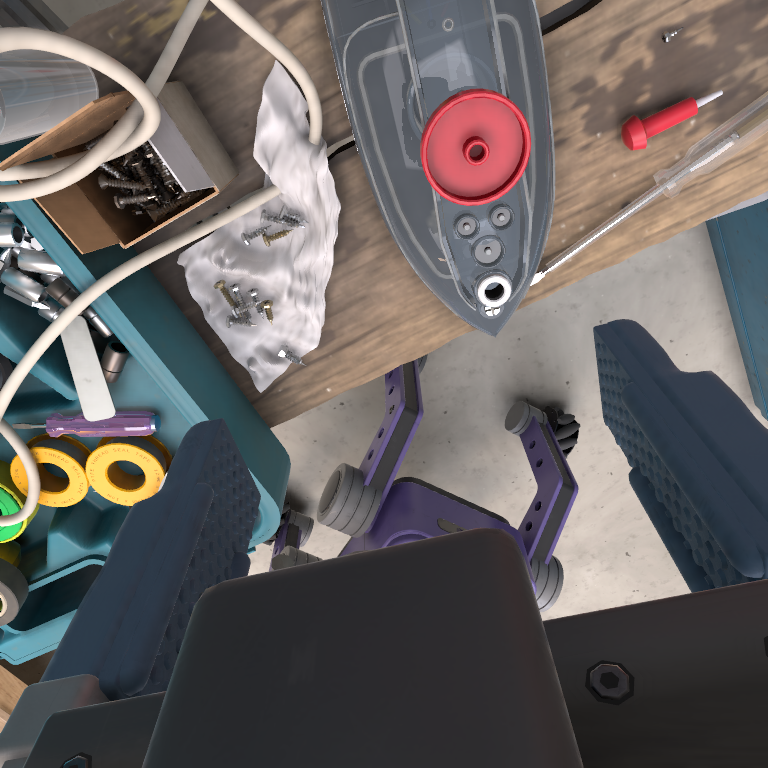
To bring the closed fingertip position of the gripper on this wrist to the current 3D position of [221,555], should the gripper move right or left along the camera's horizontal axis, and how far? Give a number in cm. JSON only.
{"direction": "left", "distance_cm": 4.4}

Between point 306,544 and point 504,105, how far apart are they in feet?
3.855

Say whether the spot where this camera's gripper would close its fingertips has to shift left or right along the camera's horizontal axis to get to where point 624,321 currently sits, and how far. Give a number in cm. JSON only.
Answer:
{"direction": "right", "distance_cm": 4.9}

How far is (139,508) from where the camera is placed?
129 mm

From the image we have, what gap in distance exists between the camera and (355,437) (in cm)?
115.8

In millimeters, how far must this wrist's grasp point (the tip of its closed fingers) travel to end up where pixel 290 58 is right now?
184

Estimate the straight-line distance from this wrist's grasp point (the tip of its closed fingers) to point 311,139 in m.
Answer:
0.205

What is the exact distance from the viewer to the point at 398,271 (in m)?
0.354

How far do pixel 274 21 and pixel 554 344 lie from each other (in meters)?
0.859

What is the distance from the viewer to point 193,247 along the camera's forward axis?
0.341 m

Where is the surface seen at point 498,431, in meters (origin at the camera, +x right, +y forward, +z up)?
(0.219, 1.155, -0.091)

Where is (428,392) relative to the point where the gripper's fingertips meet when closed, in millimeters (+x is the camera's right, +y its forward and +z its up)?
(74, 953, -7)

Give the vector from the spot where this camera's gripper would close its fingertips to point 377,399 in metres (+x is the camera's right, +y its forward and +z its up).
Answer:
(-0.020, 0.959, -0.020)

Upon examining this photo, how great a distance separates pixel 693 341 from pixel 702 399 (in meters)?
1.078

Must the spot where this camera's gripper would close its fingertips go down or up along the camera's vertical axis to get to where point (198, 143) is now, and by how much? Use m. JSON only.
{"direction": "up", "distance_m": 0.123}

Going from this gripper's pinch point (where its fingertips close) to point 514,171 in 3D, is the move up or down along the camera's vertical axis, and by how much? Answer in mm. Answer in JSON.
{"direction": "up", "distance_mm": 93}

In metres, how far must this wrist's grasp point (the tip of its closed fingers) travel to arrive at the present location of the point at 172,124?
0.194

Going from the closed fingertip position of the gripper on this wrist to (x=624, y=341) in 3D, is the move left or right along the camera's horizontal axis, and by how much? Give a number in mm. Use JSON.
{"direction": "right", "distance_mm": 46}

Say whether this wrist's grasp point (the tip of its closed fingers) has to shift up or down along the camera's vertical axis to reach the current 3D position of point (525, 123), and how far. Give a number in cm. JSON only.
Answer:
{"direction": "up", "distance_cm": 10.6}

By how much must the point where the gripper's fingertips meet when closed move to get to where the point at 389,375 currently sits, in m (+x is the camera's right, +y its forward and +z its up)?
(0.001, 0.798, 0.022)
